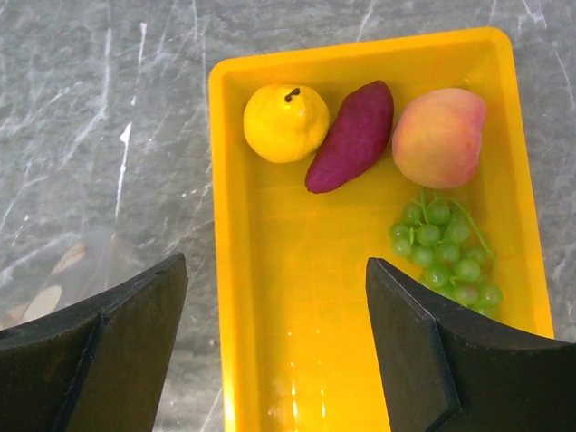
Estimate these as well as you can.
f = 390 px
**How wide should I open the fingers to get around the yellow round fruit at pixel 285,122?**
7.4 centimetres.

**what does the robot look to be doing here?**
It seems to be picking or placing produce at a tray.

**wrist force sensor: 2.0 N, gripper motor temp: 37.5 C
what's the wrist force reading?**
The wrist force sensor reads 2.0 N.

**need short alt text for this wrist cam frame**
A robot gripper above a yellow tray of fruit and vegetables on a grey marbled surface.

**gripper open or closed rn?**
Open

